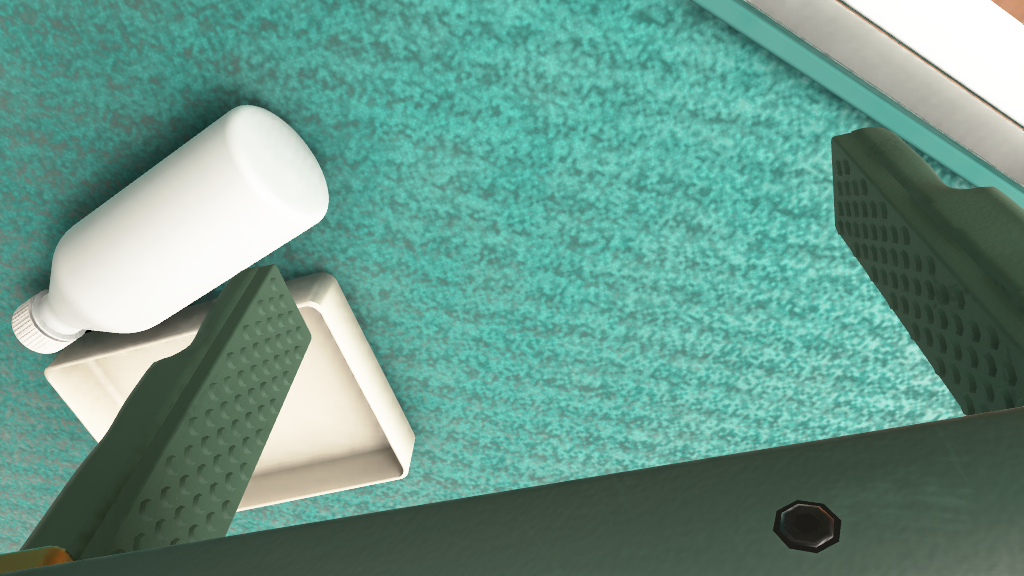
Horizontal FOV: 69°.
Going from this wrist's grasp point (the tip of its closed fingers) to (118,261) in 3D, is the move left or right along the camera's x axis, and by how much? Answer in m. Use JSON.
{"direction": "left", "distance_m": 0.197}

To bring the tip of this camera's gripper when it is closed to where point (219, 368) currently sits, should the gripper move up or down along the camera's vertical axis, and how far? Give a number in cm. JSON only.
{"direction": "down", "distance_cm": 2.2}

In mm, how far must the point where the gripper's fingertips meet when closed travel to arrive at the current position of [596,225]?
266

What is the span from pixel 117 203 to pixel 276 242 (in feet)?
0.26

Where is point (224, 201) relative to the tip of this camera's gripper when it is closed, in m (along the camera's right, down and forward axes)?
(-0.138, -0.031, 0.189)

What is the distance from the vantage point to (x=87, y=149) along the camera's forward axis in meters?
0.40

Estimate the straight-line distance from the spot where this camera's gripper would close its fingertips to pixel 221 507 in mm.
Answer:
76

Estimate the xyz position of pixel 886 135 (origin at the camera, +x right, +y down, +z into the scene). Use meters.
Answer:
(0.065, -0.027, 0.131)

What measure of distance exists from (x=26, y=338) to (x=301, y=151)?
188 millimetres

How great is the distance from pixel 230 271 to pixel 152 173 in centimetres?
5.8

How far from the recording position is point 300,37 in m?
0.36

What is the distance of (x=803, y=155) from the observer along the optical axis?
0.39m

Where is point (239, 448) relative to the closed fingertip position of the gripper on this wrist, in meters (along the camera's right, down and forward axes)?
(-0.054, 0.036, -0.023)

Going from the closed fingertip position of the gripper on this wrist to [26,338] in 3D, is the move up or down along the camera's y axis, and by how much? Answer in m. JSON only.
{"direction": "down", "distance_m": 0.036}

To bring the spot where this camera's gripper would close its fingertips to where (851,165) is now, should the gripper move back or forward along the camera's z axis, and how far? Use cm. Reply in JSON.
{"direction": "back", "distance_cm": 2.3}

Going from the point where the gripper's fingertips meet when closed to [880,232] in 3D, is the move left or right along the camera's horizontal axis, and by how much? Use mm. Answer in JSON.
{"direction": "right", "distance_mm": 51}

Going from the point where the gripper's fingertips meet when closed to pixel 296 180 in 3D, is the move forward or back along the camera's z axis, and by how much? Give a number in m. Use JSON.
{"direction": "forward", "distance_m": 0.212}

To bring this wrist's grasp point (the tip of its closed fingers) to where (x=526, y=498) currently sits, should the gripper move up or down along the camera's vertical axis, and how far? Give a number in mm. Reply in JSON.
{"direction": "down", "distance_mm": 27}

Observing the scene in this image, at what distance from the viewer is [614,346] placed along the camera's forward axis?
0.46 metres

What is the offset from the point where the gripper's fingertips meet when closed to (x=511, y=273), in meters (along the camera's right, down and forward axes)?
(-0.007, 0.000, 0.280)
